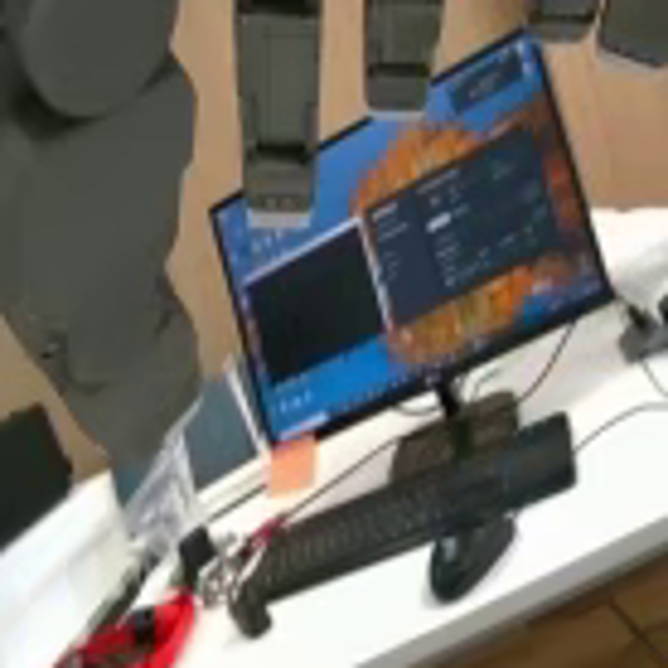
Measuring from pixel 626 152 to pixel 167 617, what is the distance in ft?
6.71

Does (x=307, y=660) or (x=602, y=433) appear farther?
(x=602, y=433)

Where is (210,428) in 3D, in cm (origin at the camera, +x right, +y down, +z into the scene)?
(-45.2, 26.1, 251.2)

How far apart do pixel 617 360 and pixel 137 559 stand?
939 mm

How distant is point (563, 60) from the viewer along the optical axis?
7.494 ft

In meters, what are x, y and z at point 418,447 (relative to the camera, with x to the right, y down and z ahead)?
(0.131, 0.131, 1.017)

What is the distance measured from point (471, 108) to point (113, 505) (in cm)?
88.2

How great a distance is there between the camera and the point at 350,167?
1.01 metres

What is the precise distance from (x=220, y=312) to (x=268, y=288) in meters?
1.77

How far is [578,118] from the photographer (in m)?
2.30

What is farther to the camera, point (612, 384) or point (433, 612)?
point (612, 384)

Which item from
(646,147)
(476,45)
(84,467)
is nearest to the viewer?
(646,147)

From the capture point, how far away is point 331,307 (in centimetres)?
102.4

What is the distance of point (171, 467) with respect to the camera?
1.13 metres

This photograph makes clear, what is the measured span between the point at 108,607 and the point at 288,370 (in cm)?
48.2

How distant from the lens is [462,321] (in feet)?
3.15

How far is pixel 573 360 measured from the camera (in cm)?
106.4

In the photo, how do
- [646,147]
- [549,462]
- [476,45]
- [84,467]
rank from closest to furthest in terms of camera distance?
1. [549,462]
2. [646,147]
3. [476,45]
4. [84,467]

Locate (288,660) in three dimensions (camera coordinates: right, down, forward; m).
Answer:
(-0.046, 0.255, 0.704)

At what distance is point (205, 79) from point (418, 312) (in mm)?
1982

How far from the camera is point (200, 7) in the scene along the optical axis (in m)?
2.67

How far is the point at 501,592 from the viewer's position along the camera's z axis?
2.012ft

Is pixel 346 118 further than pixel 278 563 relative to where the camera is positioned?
Yes
